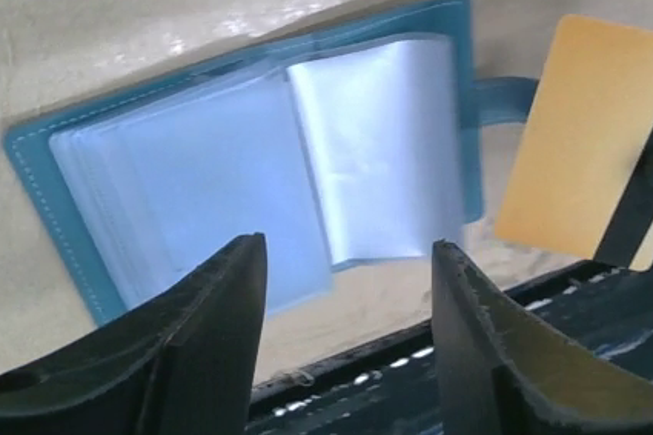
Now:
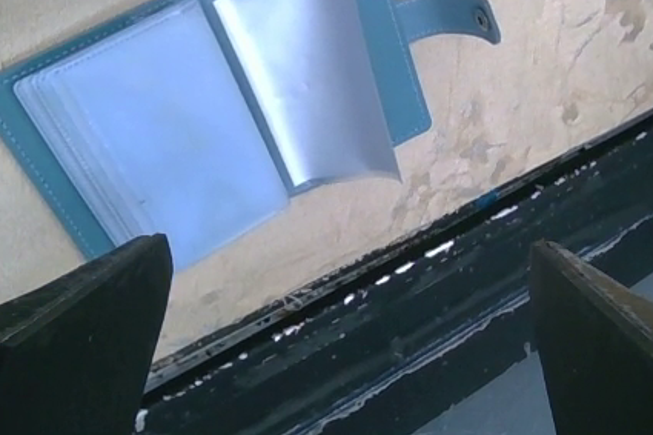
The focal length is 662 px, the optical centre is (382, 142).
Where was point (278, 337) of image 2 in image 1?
[281, 412]
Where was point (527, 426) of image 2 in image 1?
out of view
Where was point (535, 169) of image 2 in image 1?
[574, 264]
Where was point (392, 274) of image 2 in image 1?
[410, 357]
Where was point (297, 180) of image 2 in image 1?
[336, 259]
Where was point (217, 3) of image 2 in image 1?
[291, 70]
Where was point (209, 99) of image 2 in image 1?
[263, 173]
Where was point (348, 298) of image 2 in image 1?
[360, 378]
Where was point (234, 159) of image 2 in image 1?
[276, 237]
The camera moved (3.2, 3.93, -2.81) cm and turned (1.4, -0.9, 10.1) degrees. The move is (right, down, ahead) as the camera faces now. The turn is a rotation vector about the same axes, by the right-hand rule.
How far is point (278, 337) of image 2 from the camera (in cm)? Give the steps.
In image 1: (281, 412)
Lens distortion: small
Corrected for the turn = (281, 412) rotated by (-1.4, 0.9, -10.1) degrees = (341, 443)
Disparity in y = 443 - 337 = 106 px
Pixels from centre = 443 - 142 = 301 px
Depth = (focal length × move down - pixels from centre × move ahead) / disparity = (662 × 3.93 - 301 × (-2.81)) / 106 = (2601.66 - (-845.81)) / 106 = 3447.47 / 106 = 32.5 cm
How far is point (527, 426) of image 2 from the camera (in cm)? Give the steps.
In image 1: out of view, so can't triangulate
Depth ≈ 44.8 cm
